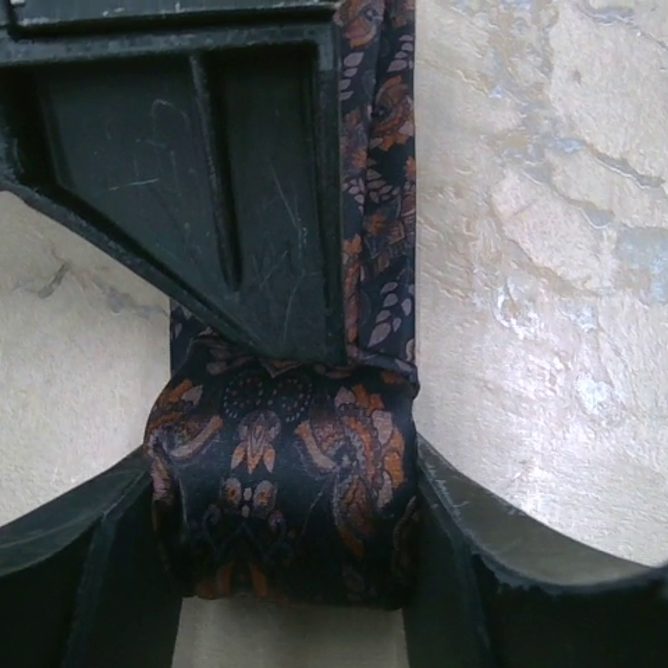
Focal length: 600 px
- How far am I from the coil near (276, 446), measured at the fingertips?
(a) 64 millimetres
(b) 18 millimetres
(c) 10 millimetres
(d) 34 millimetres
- d
